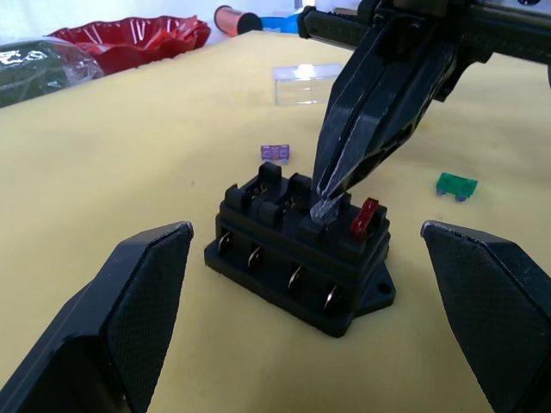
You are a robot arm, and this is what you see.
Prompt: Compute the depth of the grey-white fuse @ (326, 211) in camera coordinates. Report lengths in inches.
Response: Along the camera's viewing axis, the grey-white fuse @ (326, 211) is 4.8 in out.

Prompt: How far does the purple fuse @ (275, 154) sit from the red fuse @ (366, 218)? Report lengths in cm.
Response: The real-world distance between the red fuse @ (366, 218) and the purple fuse @ (275, 154) is approximately 11.6 cm.

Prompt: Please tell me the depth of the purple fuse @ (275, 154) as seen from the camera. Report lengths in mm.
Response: Measured from the camera, the purple fuse @ (275, 154) is 224 mm away.

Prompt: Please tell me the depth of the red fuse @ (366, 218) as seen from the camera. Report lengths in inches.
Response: The red fuse @ (366, 218) sits 4.7 in from the camera.

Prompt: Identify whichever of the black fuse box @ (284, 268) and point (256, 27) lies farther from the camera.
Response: Measured from the camera, the farther of the black fuse box @ (284, 268) and point (256, 27) is point (256, 27).

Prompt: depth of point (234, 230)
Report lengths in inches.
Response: Looking through the camera, point (234, 230) is about 5.4 in away.

